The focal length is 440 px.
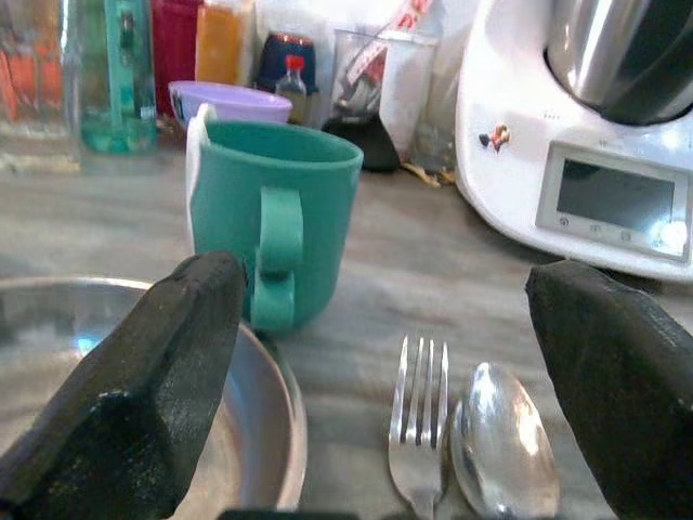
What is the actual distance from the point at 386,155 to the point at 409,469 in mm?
437

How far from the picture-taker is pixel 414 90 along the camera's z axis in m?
0.555

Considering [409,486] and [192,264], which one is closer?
[192,264]

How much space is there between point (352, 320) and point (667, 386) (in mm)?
189

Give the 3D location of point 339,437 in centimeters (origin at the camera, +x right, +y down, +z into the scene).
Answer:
(-0.2, 7.0, 16.9)

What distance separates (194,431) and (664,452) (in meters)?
0.070

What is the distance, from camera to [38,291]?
0.169 meters

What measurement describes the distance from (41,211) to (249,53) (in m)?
0.337

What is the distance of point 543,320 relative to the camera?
9.6 cm

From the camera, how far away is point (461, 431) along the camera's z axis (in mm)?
172

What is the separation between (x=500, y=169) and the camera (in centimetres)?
38.3

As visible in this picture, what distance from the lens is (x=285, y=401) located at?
0.151 m

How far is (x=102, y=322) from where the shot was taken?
0.174 metres

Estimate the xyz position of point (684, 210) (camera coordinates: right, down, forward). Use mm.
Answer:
(270, -35, 349)

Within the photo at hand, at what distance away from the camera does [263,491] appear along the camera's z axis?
12.9 cm

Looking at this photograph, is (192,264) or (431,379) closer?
(192,264)

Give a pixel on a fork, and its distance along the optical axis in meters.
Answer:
[416, 465], 0.161 meters

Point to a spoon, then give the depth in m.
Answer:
(502, 436), 0.171 m

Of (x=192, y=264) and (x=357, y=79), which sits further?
(x=357, y=79)
